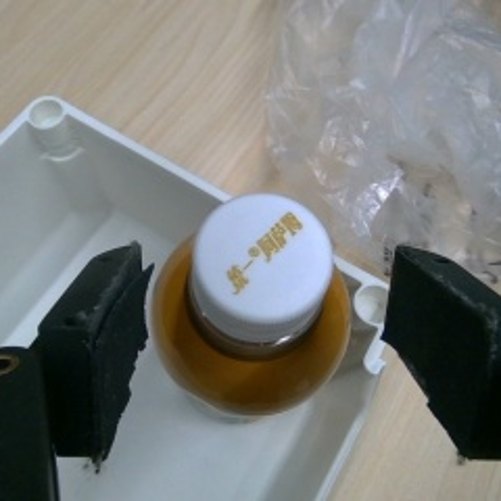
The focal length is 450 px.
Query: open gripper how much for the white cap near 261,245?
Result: 1.1 in
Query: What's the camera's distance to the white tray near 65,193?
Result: 10.2 in
